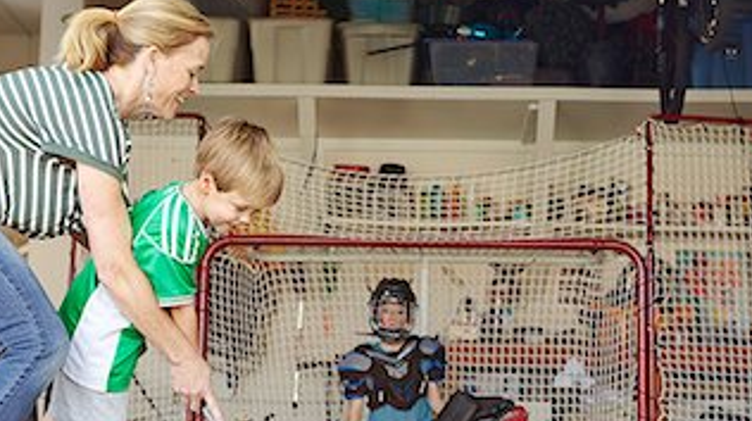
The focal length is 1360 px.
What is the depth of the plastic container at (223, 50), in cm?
652.7
